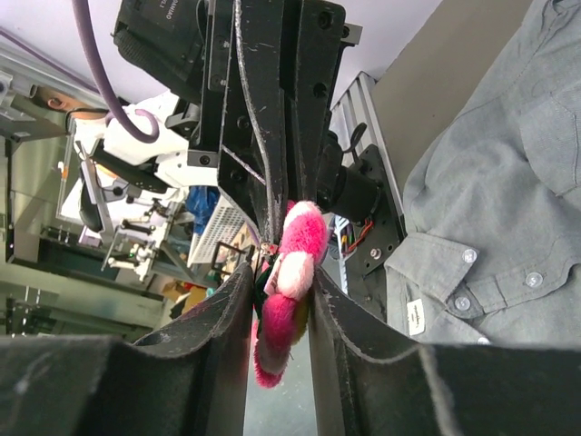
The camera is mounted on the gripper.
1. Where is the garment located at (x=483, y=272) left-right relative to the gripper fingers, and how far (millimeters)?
It comes to 168 millimeters to the right.
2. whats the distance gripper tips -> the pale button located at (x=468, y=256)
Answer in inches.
8.6 inches.
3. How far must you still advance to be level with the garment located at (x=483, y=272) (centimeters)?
Around 7.9 centimeters forward.
